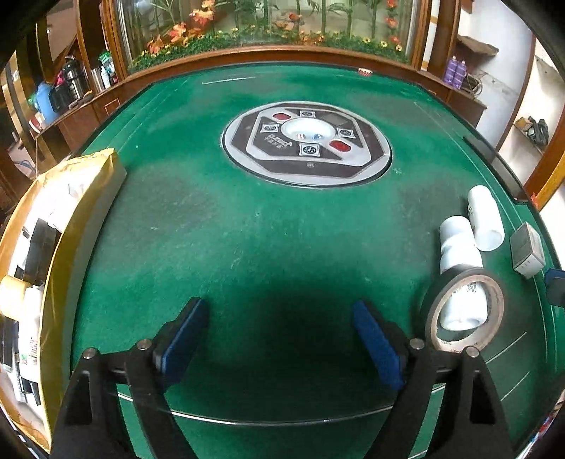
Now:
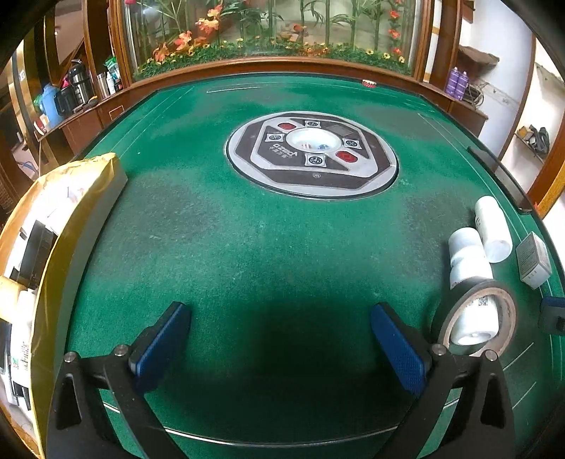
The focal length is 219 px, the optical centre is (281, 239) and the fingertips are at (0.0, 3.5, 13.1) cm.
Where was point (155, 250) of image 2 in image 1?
[157, 240]
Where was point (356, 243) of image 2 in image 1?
[348, 230]
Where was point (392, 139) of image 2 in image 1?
[387, 128]
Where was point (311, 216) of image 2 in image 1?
[305, 205]
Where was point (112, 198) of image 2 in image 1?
[113, 192]
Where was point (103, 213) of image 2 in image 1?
[105, 207]
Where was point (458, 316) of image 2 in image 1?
[445, 301]
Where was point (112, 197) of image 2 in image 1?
[112, 191]
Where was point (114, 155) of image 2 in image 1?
[113, 151]
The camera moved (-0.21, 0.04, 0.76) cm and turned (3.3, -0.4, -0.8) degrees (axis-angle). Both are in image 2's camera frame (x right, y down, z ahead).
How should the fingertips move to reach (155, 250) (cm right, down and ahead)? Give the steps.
Same point in image 1: (157, 240)
Lens distortion: too large to triangulate
Estimated depth ≈ 13.8 cm
Right of the camera ≈ -9.0 cm
Down from the camera ≈ 0.8 cm
Offset = (right, down, depth) − fingertips = (-9.0, 0.8, 13.8) − (0.0, 3.5, 13.1) = (-9.0, -2.7, 0.7) cm
Is that point where the fingertips would close? no
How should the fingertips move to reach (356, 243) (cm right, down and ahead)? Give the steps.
Same point in image 1: (348, 230)
Lens distortion: small
Without the rotation = (348, 230) rotated by (-3.3, 0.4, 0.8) degrees = (350, 244)
Shift in x = 350 − 356 = -6 px, too small to triangulate
Estimated depth ≈ 14.3 cm
Right of the camera ≈ 5.1 cm
Down from the camera ≈ 0.3 cm
Offset = (right, down, depth) − fingertips = (5.1, 0.3, 14.3) − (0.0, 3.5, 13.1) = (5.1, -3.2, 1.2) cm
Is that point where the fingertips would close? no
